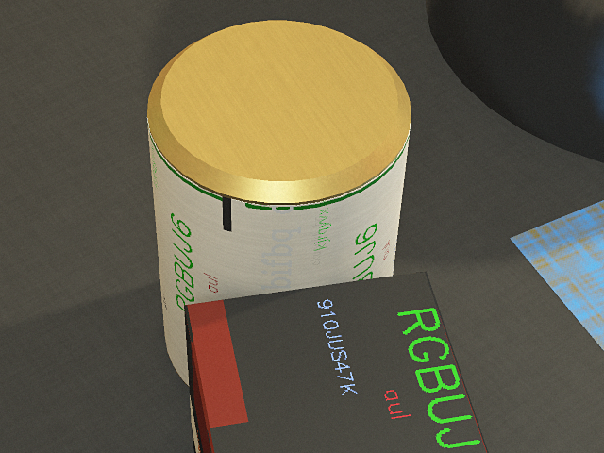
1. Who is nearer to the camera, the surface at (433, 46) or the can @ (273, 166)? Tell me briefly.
The can @ (273, 166), by the look of it.
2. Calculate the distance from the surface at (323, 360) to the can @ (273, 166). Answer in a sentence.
My estimate is 5 cm.
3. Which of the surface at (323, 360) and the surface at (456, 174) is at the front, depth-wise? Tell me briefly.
The surface at (323, 360), by the look of it.
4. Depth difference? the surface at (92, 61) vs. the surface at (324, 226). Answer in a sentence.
The surface at (92, 61) is 18 cm farther back.
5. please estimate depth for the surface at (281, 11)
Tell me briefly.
57 cm, roughly.
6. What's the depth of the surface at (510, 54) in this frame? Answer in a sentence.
That's 51 cm.
